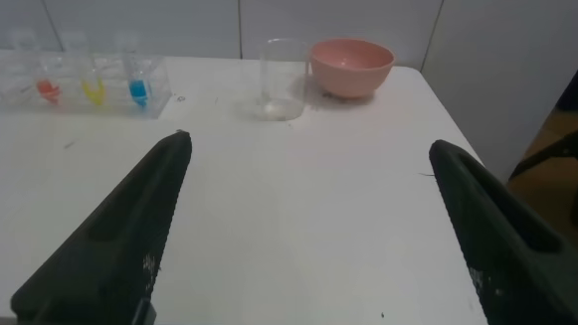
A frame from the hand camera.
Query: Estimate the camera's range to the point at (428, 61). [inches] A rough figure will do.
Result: That's 28 in.
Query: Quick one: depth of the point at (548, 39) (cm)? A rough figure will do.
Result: The camera is 71 cm from the point at (548, 39).
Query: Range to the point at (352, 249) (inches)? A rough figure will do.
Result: 13 in.
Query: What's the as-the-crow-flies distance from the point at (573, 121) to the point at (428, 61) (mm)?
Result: My estimate is 1801 mm.
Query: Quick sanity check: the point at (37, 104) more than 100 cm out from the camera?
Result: Nope.
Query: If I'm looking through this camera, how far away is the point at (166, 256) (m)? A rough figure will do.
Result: It's about 0.32 m away.
